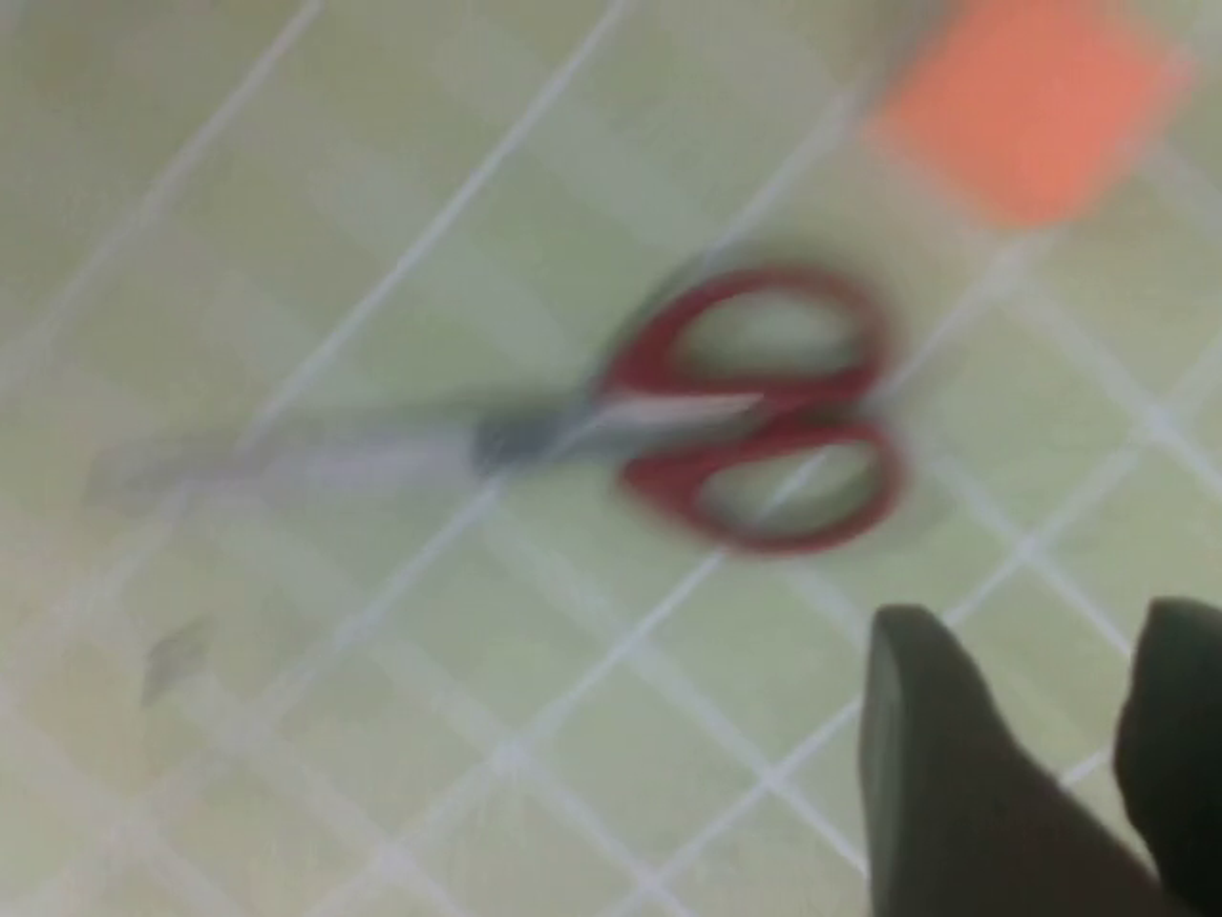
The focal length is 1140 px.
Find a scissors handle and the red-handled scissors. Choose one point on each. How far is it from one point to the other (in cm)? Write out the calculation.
Scissors handle: at (673, 482), depth ≈ 25.1 cm
Red-handled scissors: at (680, 425), depth ≈ 25.2 cm
Gap across the image ≈ 1.3 cm
Depth gap = 25.2 − 25.1 = 0.1 cm
Distance = √(gap across the image² + depth gap²) = √(1.3² + 0.1²) = 1.3 cm
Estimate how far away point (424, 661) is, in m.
0.263
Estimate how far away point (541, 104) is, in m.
0.236
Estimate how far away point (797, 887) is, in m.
0.287
